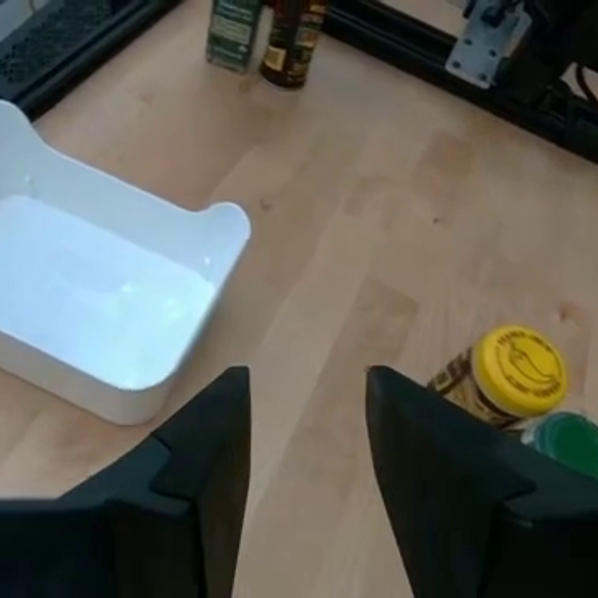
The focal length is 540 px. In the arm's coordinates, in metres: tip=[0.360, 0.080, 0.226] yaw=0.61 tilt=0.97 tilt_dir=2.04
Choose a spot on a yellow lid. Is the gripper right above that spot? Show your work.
Yellow lid: at (519, 364)
Going straight down, the gripper lands at: (187, 573)
Error right in the image ≈ 0.153 m
Error up in the image ≈ 0.086 m
Image right, in the arm's axes = (cos(yaw), sin(yaw)) = (cos(0.61), sin(0.61)) = (0.820, 0.573)
Image up, in the arm's axes = (-sin(yaw), cos(yaw)) = (-0.573, 0.820)
Move = error right × image right + error up × image up = 0.153 × (0.820, 0.573) + 0.086 × (-0.573, 0.820) = (0.076, 0.158) m
Goal = tip + move = (0.360, 0.080) + (0.076, 0.158) = (0.436, 0.238) m
Length of the move = √(0.076² + 0.158²) = 0.175 m
Lined up (within 0.02 m)? 0.175 ≥ 0.02, so no
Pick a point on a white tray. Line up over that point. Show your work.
White tray: at (49, 266)
Going straight down, the gripper lands at: (187, 573)
Error right in the image ≈ -0.112 m
Error up in the image ≈ 0.186 m
Image right, in the arm's axes = (cos(yaw), sin(yaw)) = (cos(0.61), sin(0.61)) = (0.820, 0.573)
Image up, in the arm's axes = (-sin(yaw), cos(yaw)) = (-0.573, 0.820)
Move = error right × image right + error up × image up = -0.112 × (0.820, 0.573) + 0.186 × (-0.573, 0.820) = (-0.198, 0.088) m
Goal = tip + move = (0.360, 0.080) + (-0.198, 0.088) = (0.162, 0.168) m
Length of the move = √((-0.198)² + 0.088²) = 0.217 m
Lined up before moving (within 0.02 m)? 0.217 ≥ 0.02, so no
